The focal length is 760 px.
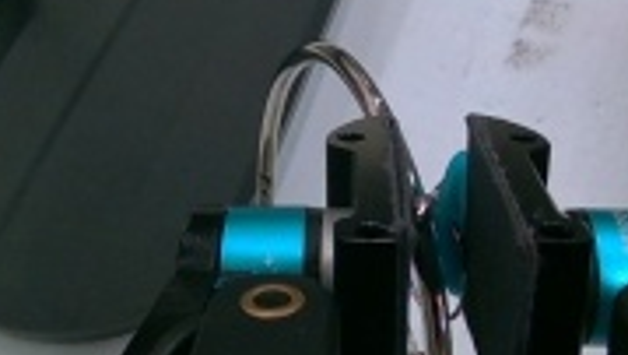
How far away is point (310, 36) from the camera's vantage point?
1.190ft

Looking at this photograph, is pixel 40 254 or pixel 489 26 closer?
pixel 40 254

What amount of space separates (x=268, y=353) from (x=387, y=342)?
0.02 m

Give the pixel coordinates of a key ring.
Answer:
[317,100]

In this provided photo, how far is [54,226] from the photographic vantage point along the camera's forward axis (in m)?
0.33

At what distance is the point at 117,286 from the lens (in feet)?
1.05

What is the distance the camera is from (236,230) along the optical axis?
0.09m

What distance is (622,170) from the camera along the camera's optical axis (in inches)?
14.24

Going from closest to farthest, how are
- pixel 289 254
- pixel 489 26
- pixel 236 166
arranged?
pixel 289 254
pixel 236 166
pixel 489 26

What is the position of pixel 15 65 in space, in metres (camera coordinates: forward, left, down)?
(0.351, 0.134, -0.051)

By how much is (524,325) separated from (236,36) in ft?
1.01

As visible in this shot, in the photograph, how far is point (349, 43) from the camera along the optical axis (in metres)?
0.37

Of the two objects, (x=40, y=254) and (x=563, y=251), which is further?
(x=40, y=254)

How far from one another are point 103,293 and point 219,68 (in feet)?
0.38

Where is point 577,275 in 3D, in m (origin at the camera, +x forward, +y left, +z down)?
(0.076, -0.027, 0.010)

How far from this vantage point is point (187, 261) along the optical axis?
86 millimetres

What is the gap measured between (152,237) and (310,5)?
0.14 metres

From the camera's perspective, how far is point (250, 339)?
66mm
